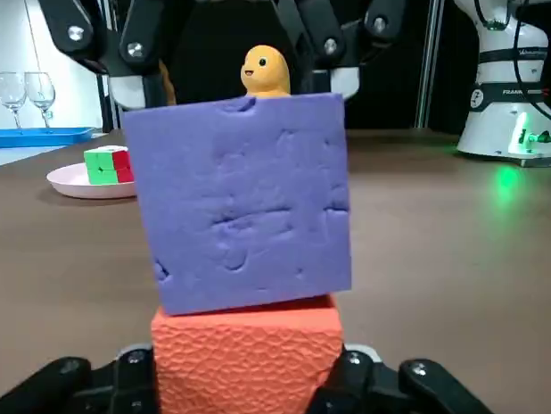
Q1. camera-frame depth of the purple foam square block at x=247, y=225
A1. roughly 3.6 in

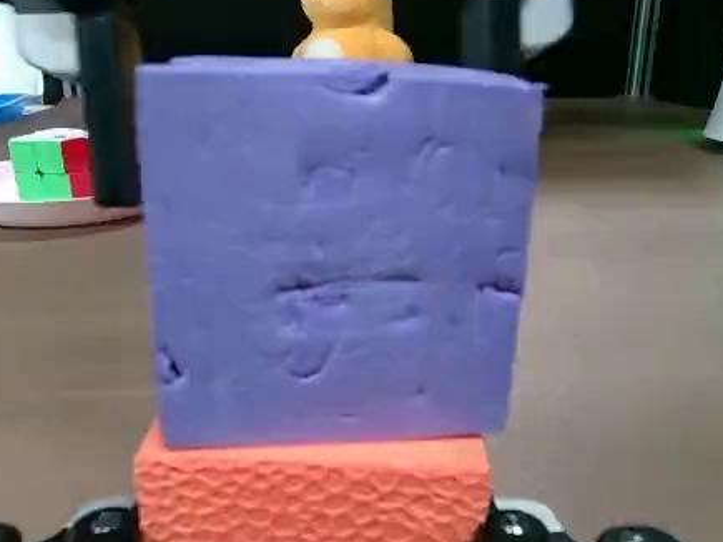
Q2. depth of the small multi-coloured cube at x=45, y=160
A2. roughly 18.2 in

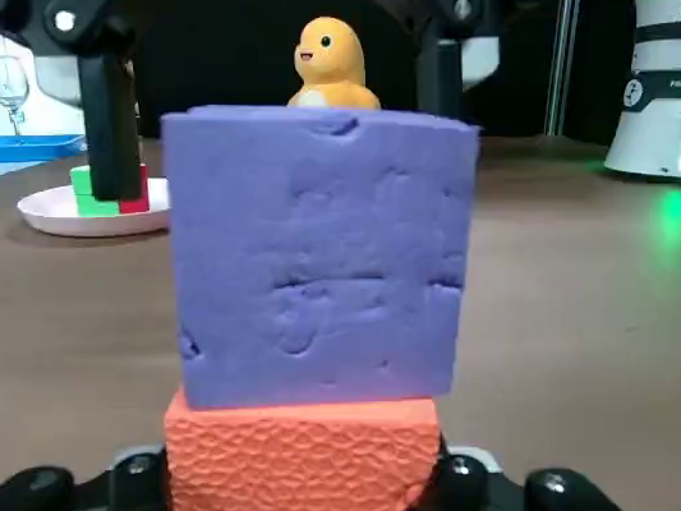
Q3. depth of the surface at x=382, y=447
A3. roughly 4.0 in

